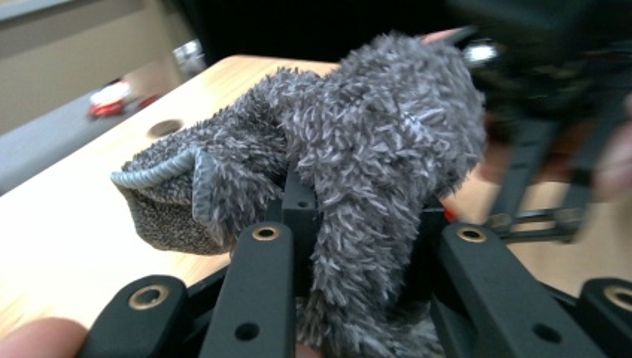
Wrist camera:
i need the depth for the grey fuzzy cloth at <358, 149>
Around 7.9 centimeters.

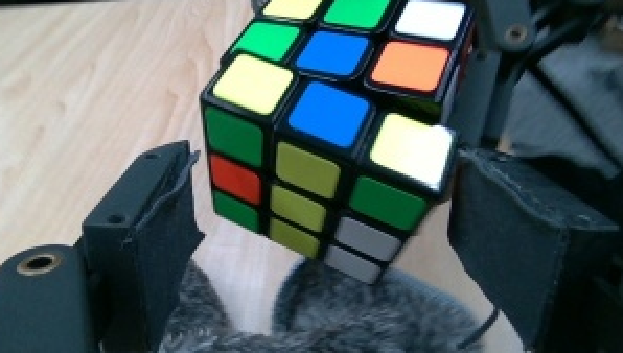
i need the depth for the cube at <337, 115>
Around 10.8 centimeters.

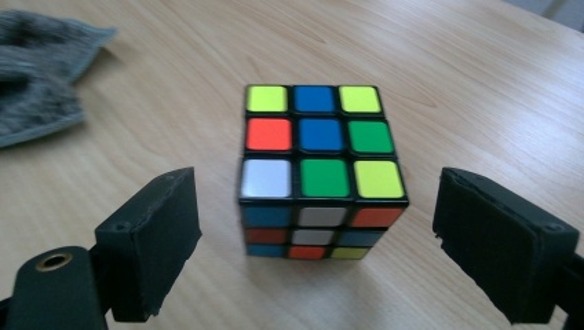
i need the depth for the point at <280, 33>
Around 24.1 centimeters.

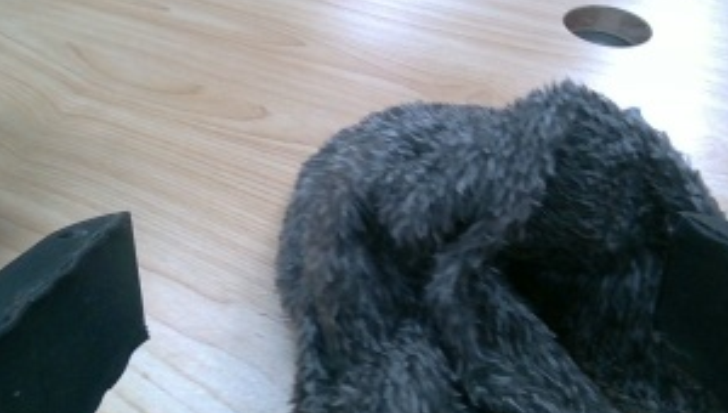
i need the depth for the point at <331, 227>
Around 12.4 centimeters.

